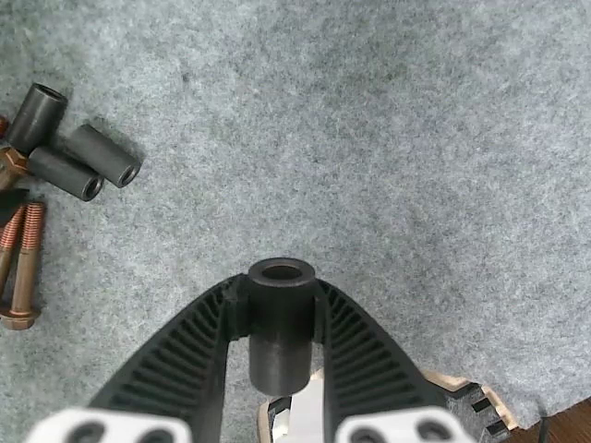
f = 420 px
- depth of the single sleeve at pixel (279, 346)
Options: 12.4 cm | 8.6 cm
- 12.4 cm
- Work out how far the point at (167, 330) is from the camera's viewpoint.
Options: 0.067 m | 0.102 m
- 0.102 m
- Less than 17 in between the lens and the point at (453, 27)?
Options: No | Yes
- Yes
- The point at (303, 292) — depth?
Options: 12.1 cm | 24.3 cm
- 12.1 cm
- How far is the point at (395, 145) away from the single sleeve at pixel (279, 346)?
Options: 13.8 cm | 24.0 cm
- 13.8 cm
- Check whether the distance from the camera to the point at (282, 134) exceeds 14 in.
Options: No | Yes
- No
